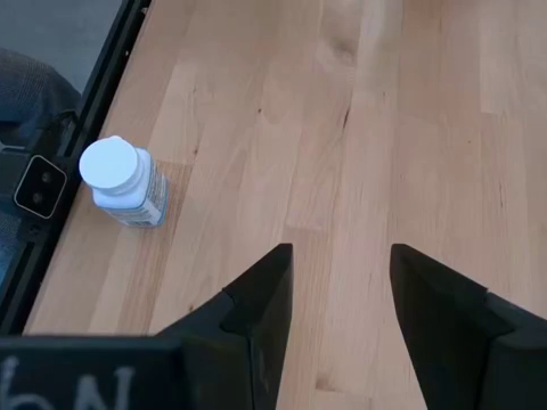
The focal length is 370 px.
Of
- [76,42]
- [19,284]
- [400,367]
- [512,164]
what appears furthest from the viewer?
[76,42]

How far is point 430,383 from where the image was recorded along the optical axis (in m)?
0.082

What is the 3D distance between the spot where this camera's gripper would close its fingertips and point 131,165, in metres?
0.208

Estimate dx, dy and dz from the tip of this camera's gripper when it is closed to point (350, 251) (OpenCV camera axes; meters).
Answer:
(0.049, 0.023, 0.226)

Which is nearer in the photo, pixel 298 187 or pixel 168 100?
pixel 298 187

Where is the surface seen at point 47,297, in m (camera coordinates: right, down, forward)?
(-0.184, 0.076, 0.322)

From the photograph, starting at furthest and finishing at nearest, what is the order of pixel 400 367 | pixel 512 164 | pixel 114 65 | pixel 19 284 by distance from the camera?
pixel 114 65 > pixel 512 164 > pixel 19 284 > pixel 400 367

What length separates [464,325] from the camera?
0.067 metres

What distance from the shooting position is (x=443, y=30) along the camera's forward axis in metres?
0.423

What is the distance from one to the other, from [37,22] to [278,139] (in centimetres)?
99.7

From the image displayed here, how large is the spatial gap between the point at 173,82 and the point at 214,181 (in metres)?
0.119

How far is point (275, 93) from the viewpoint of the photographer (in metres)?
0.389

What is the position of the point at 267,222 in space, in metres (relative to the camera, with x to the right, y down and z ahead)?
(-0.005, 0.016, 0.342)

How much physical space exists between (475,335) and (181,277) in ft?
0.948

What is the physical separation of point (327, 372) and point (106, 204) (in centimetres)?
21.5

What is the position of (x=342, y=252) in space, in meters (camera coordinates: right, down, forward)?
(0.062, 0.042, 0.333)

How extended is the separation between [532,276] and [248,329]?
0.361 meters

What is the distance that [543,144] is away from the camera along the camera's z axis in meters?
0.373

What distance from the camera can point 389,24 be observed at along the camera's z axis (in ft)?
1.389

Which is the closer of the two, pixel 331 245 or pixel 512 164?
pixel 331 245

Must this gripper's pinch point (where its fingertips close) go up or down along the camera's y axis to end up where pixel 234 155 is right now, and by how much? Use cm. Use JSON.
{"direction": "up", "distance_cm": 6.6}

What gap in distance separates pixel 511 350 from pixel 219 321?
0.047 meters

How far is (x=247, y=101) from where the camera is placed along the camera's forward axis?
385mm

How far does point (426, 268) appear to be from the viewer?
3.47 inches

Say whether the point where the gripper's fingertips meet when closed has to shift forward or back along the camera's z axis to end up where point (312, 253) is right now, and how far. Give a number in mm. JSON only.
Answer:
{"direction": "forward", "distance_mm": 225}

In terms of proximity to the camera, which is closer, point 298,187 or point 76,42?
point 298,187

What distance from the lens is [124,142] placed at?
0.277m
